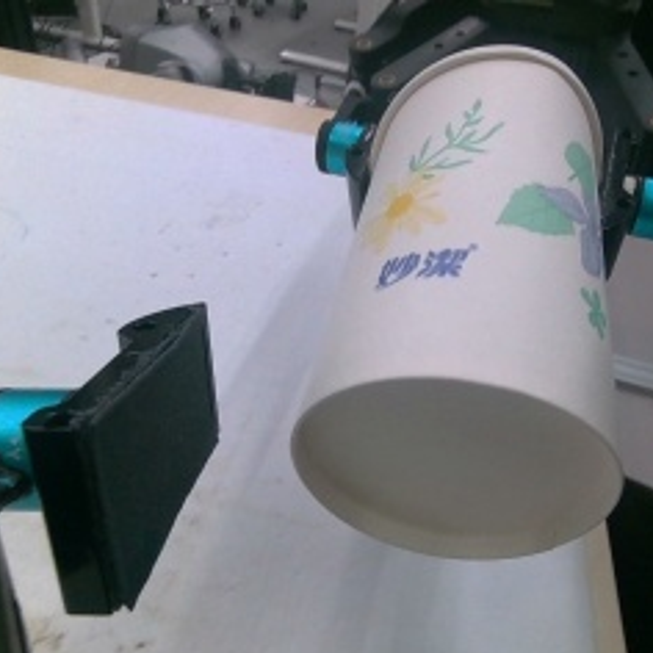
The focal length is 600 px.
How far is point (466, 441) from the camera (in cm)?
9.5
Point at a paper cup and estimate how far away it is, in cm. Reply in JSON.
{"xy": [452, 435], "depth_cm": 9.4}
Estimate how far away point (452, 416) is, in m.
0.091
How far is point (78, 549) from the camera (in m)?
0.071
